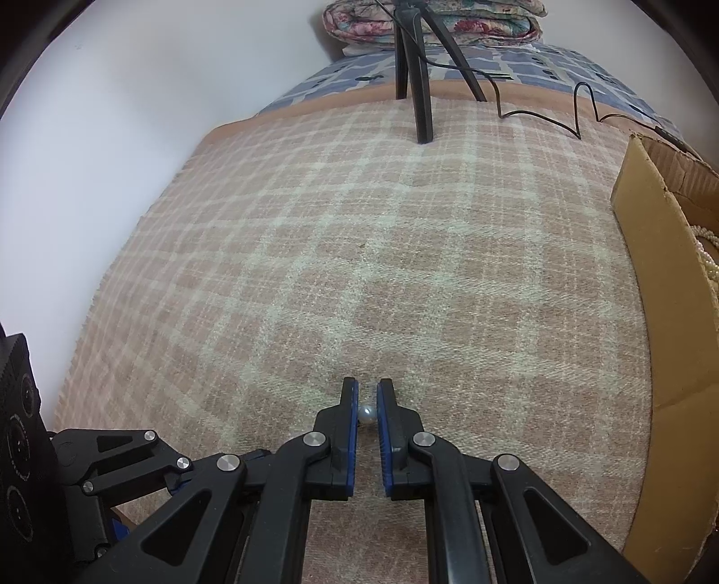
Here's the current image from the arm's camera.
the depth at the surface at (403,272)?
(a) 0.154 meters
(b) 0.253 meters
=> a
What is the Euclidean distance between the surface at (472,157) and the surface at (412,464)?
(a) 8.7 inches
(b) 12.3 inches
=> a
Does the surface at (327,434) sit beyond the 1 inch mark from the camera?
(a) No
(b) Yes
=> b
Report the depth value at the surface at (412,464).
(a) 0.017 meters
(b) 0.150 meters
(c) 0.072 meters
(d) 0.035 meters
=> c
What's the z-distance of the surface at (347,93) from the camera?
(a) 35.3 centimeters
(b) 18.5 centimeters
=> a
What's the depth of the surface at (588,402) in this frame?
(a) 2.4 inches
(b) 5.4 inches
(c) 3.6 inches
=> c
